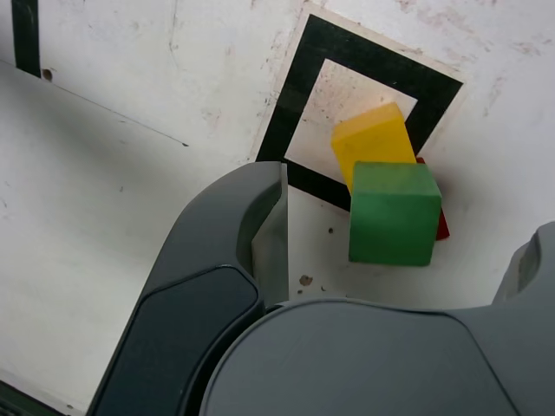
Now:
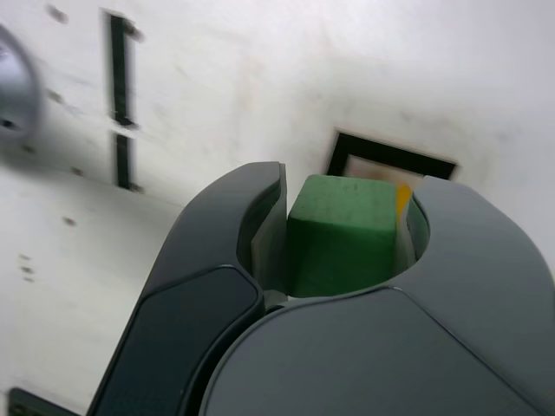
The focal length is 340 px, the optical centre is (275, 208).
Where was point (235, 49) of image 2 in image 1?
out of view
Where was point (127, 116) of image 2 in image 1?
out of view
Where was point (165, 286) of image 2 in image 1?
on the gripper
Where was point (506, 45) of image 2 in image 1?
out of view
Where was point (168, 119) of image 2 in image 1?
out of view
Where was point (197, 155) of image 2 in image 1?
[124, 34]
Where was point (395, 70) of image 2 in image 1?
out of view
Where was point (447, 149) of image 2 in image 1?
[451, 59]
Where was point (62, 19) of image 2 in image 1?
out of view
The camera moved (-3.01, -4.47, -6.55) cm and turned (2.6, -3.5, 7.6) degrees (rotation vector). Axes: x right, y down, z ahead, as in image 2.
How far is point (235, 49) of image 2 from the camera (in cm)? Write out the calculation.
In image 1: out of view, so can't triangulate
Estimated depth ≈ 24.7 cm
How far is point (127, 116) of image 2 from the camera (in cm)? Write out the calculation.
In image 1: out of view, so can't triangulate
Estimated depth ≈ 29.0 cm
